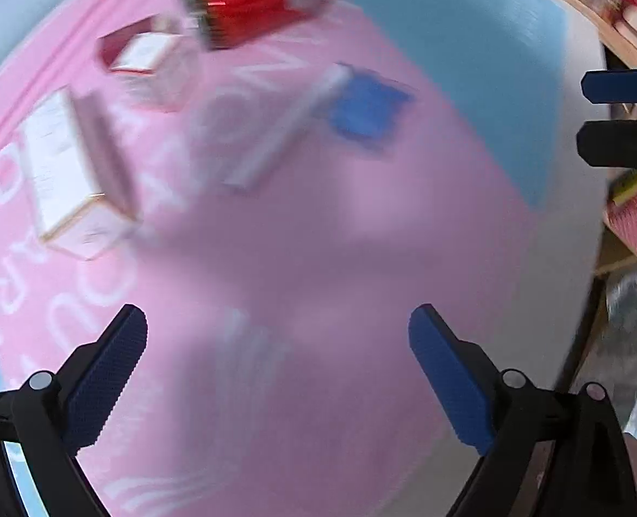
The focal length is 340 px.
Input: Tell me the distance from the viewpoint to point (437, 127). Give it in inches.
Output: ~7.9 in
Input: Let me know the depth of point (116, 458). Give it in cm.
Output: ~15.0 cm
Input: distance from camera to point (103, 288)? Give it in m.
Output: ~0.173 m
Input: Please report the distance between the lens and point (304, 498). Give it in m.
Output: ~0.151 m
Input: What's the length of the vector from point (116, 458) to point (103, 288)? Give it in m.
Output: ~0.109 m
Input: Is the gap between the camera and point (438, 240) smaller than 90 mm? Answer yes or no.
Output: no
